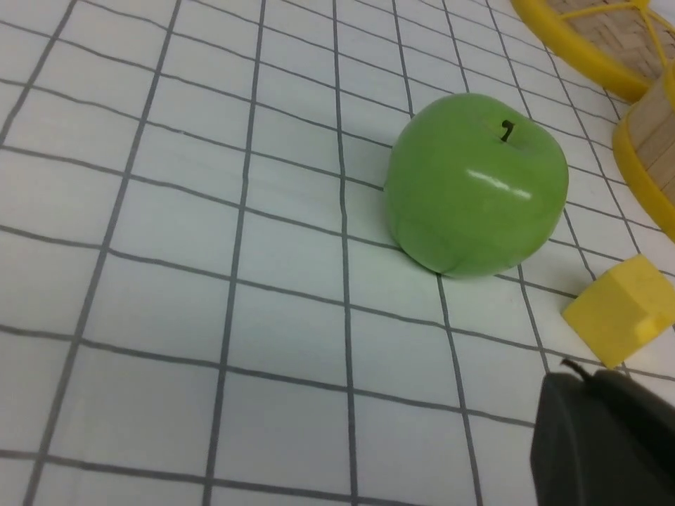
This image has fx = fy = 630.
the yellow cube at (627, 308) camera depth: 28 cm
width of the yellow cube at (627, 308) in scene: 5 cm
